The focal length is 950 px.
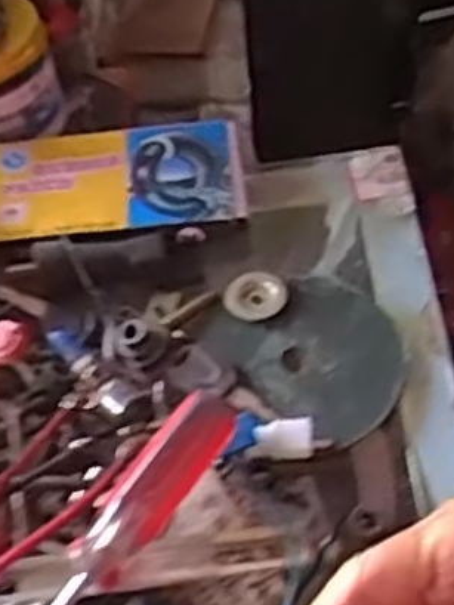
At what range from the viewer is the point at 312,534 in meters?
0.411

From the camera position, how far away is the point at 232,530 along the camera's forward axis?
41.0cm

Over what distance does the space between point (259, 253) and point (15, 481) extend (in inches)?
7.24

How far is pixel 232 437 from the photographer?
412mm

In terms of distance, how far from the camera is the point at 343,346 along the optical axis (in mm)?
462

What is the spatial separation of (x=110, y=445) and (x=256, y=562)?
90mm

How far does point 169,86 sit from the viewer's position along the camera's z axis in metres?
0.755

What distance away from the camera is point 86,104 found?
23.31 inches

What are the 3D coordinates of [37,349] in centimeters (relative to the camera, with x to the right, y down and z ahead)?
(-9.2, 2.4, 46.8)

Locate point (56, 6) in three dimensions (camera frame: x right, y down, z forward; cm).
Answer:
(-10.5, -18.2, 61.2)

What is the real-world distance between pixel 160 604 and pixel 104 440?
0.086m

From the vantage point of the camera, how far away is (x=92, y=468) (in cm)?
43.1

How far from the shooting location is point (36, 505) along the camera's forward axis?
418 mm

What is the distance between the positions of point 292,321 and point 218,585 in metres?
0.141

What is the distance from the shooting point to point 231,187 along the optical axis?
0.513 metres

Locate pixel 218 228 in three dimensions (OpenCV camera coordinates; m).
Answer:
(-0.004, -0.038, 0.509)
